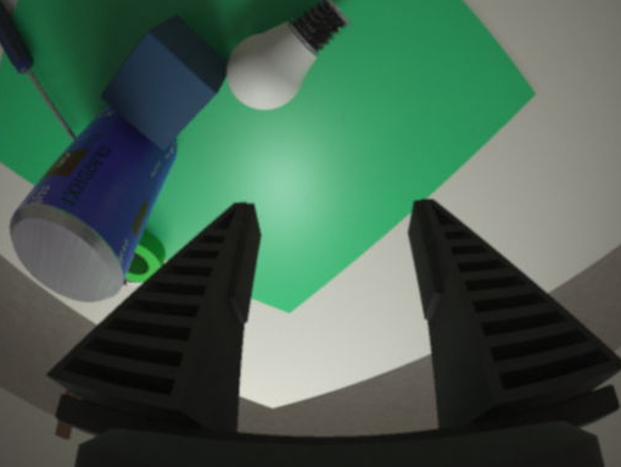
Q: Is the TCP nearer the screwdriver seen at <17, 50> or the can?
A: can
Q: The block: left or right of the hand?
A: left
Q: lateral offset of the roll of tape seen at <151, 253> from the gripper fingers (cm)?
A: 15.3 left
Q: how far forward must the claw go to be level with the block
Give it in cm. Leave out the unit.
A: 9.3
Q: Does the end effector need a leftward or rightward shift to align with the bulb?
A: left
Q: Which one are the fingertips closer to: point <403, 114> or point <119, 233>?
A: point <119, 233>
Q: Give the depth of the roll of tape relative to the camera. Give it in cm. Leave out the unit.
A: 26.9
Q: How far ahead of your fingertips is the bulb, counting only the way the gripper faces (cm)? Leave out the unit.
A: 11.0
